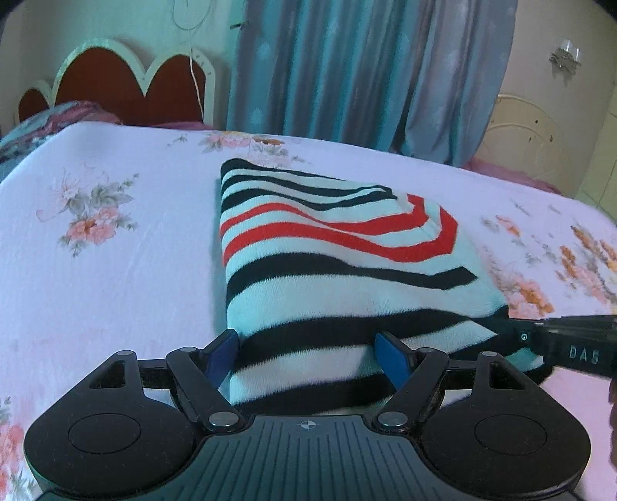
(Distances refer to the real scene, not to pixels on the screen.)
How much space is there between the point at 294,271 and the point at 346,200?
0.459 feet

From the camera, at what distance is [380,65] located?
46.94 inches

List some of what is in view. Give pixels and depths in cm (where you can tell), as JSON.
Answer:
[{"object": "pillow", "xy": [50, 123]}, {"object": "small striped garment", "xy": [331, 262], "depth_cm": 17.9}, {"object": "floral bedsheet", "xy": [115, 269], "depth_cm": 19.3}]

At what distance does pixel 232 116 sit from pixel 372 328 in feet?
4.735

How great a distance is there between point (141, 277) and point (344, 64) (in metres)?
1.434

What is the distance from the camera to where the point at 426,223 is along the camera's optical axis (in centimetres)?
25.8

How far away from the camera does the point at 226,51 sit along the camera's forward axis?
1.083m

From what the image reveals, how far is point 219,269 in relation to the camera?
216 mm

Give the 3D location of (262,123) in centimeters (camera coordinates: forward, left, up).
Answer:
(131.3, 23.6, 71.7)

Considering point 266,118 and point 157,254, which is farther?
point 266,118

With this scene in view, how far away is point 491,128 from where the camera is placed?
4.751 ft

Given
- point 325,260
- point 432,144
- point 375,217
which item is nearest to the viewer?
point 325,260

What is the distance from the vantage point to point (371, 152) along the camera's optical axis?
50.3cm

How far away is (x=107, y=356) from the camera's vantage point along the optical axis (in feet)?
0.466

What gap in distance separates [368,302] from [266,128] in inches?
55.04

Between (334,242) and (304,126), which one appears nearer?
(334,242)

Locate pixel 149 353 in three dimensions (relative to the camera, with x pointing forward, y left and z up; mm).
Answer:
(152, 98, -53)

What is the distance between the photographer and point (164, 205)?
266mm
